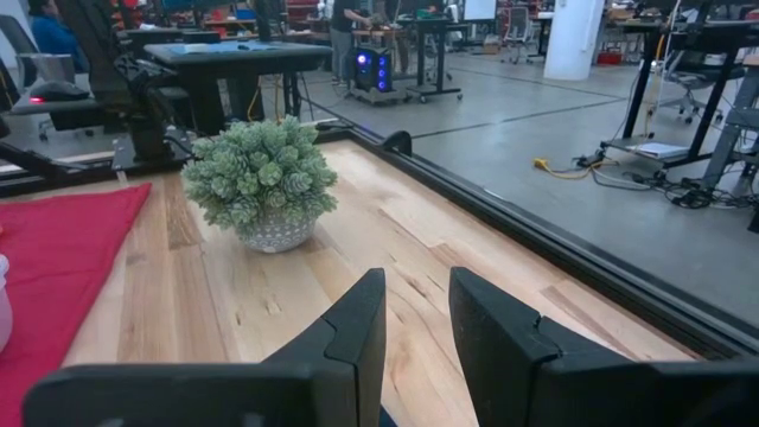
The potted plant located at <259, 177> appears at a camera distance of 35 cm.
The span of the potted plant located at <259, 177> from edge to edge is 13 cm.
